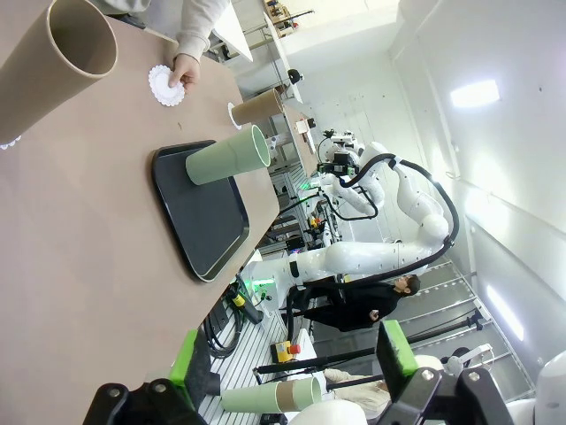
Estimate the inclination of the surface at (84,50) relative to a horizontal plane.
87 deg
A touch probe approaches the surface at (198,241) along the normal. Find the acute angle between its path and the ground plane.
89 deg
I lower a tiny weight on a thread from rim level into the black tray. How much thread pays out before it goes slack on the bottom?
0.4 inches
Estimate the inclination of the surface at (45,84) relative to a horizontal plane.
85 deg
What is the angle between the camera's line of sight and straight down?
76 deg
